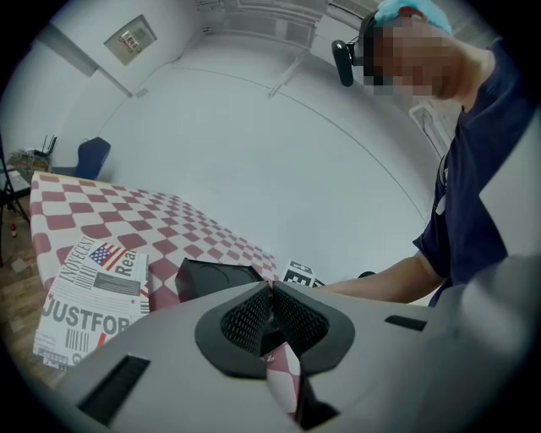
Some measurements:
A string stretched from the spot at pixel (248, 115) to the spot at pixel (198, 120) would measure 491 millimeters.
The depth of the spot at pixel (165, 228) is 449 millimeters.
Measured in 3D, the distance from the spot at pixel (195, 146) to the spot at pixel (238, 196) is 631 millimeters.
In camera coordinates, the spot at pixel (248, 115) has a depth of 982 millimeters.
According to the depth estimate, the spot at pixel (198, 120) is 958 millimeters from the camera.
